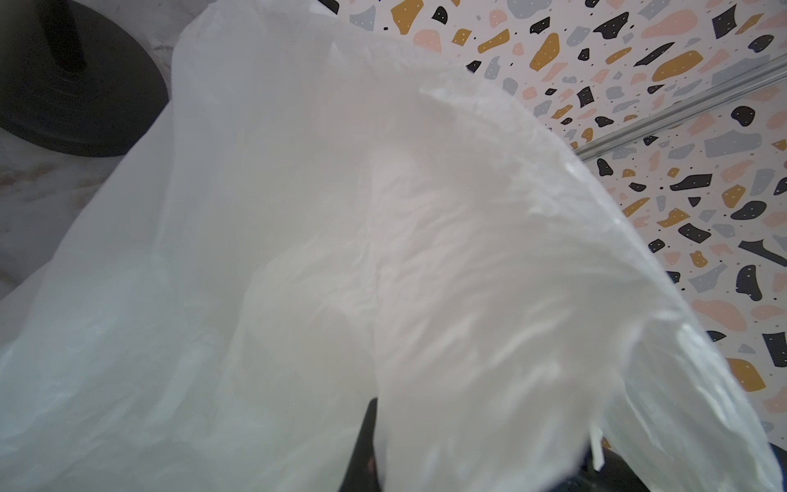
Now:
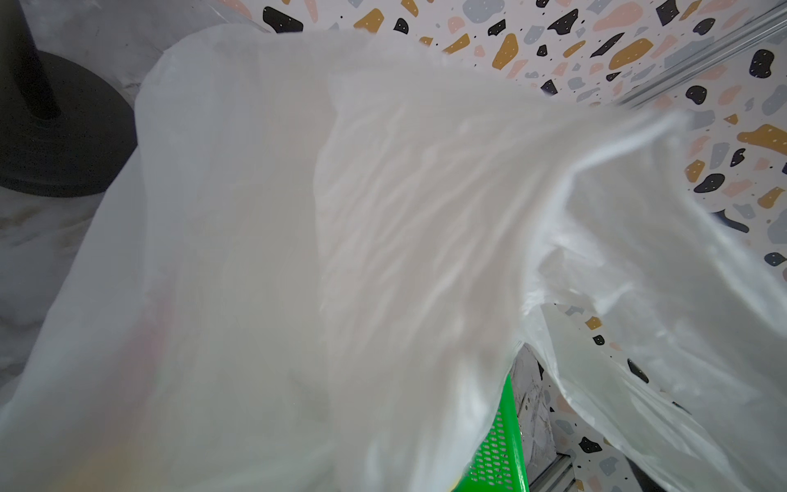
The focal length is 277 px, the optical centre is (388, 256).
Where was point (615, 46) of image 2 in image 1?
[662, 56]
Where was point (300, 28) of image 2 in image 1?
[336, 7]
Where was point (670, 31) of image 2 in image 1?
[723, 45]
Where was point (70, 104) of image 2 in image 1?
[96, 59]
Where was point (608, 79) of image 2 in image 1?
[649, 91]
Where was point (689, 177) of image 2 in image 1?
[726, 202]
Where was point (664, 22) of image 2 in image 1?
[719, 35]
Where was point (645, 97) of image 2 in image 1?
[686, 114]
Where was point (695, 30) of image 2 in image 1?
[750, 46]
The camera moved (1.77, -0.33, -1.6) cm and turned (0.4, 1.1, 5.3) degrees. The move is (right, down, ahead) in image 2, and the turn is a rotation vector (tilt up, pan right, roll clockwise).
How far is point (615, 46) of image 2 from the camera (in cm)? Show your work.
Same point in image 1: (662, 56)
Lens distortion: small, but non-square pixels can throw off triangulation
Estimated depth ≈ 51.8 cm
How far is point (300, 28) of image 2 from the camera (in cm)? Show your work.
Same point in image 1: (336, 7)
Lens distortion: small, but non-square pixels can throw off triangulation
Estimated depth ≈ 42.4 cm
